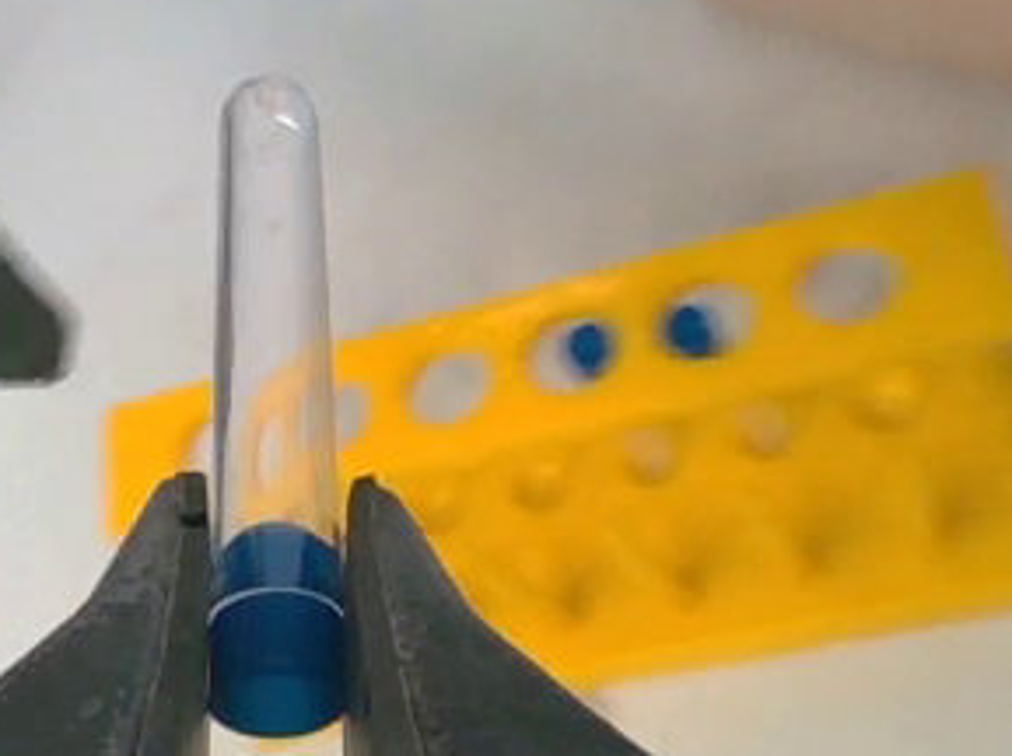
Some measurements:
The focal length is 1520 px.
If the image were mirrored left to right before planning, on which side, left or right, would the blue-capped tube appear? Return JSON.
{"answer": "right"}

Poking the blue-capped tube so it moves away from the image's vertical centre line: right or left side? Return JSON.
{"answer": "right"}

